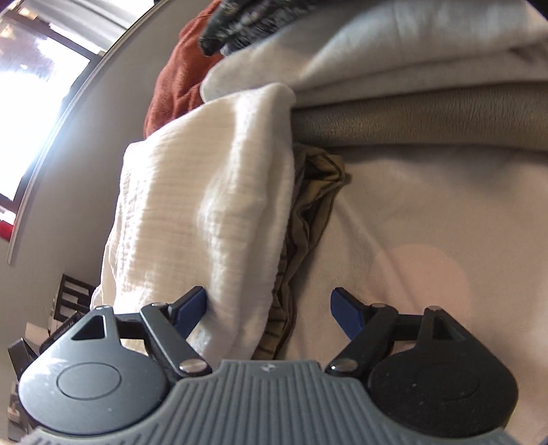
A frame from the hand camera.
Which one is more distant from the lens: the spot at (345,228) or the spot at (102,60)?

the spot at (102,60)

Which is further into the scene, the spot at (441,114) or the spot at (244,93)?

the spot at (244,93)

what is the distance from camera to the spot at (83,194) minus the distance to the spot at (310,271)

around 759mm

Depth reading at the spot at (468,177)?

around 117mm

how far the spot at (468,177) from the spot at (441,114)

around 41mm

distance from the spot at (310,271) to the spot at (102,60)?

around 1320mm

